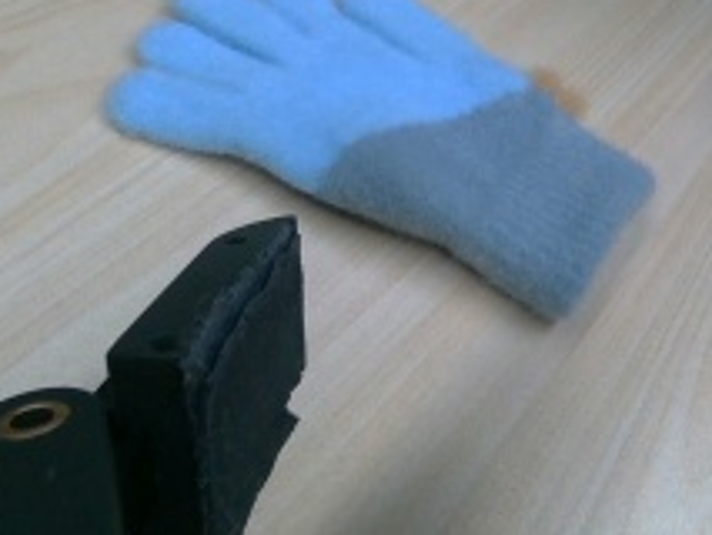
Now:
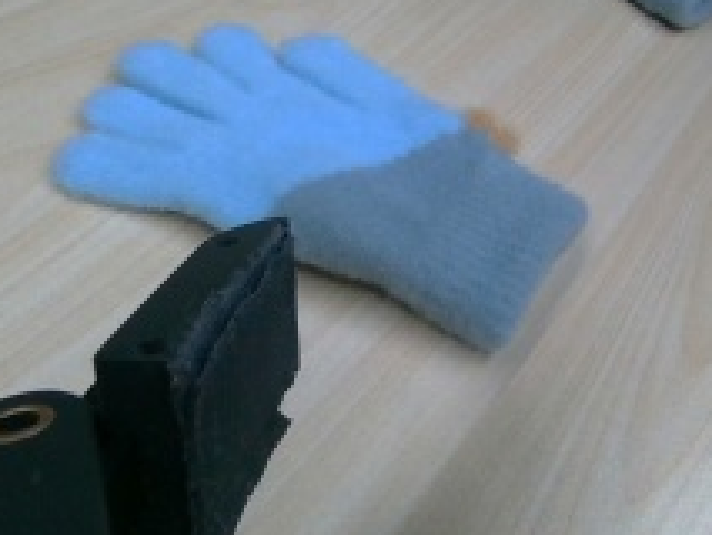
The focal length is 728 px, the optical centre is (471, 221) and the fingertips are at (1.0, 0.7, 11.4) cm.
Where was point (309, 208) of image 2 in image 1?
[374, 162]
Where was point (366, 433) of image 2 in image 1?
[427, 396]
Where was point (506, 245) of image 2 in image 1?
[576, 212]
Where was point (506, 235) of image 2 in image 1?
[576, 202]
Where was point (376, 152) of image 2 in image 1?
[440, 107]
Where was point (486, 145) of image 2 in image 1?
[553, 107]
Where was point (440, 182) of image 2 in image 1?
[507, 143]
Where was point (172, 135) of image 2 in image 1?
[230, 76]
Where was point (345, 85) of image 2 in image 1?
[408, 35]
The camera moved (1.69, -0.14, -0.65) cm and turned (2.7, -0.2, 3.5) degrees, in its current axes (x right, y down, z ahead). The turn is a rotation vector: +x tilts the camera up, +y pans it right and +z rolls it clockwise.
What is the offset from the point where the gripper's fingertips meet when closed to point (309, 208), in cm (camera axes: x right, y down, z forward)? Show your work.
Match in image 1: (374, 162)
Lens distortion: small
With the camera's turn undone = (374, 162) rotated by (-2.7, 0.2, -3.5) degrees = (374, 202)
Shift in x = 374 - 309 = 65 px
Pixels from centre = 374 - 471 = -97 px
Depth = (focal length * move right - pixels from centre * move ahead) / shift = (728 * 1.69 - (-97) * (-0.65)) / 65 = (1230.32 - 63.05) / 65 = 1167.27 / 65 = 18.0 cm
Right of the camera = (x - centre x) * depth / focal length = (309 - 471) * 18.0 / 728 = -4.0 cm
Down from the camera = (y - centre y) * depth / focal length = (208 - 221) * 18.0 / 728 = -0.3 cm
From the fingertips = (right, down, depth) - fingertips = (-4.0, -0.3, 18.0) - (1.0, 0.7, 11.4) = (-5.0, -1.0, 6.6) cm
Between the fingers? no
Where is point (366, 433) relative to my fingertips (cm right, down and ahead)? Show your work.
Match in image 1: (427, 396)
Lens distortion: small
With the camera's turn undone = (427, 396) rotated by (-2.7, 0.2, -3.5) degrees = (441, 435)
Shift in x = 441 - 366 = 75 px
Pixels from centre = 441 - 471 = -30 px
Depth = (focal length * move right - pixels from centre * move ahead) / shift = (728 * 1.69 - (-30) * (-0.65)) / 75 = (1230.32 - 19.5) / 75 = 1210.82 / 75 = 16.1 cm
Right of the camera = (x - centre x) * depth / focal length = (366 - 471) * 16.1 / 728 = -2.3 cm
Down from the camera = (y - centre y) * depth / focal length = (433 - 221) * 16.1 / 728 = 4.7 cm
From the fingertips = (right, down, depth) - fingertips = (-2.3, 4.7, 16.1) - (1.0, 0.7, 11.4) = (-3.3, 4.0, 4.7) cm
Between the fingers? no
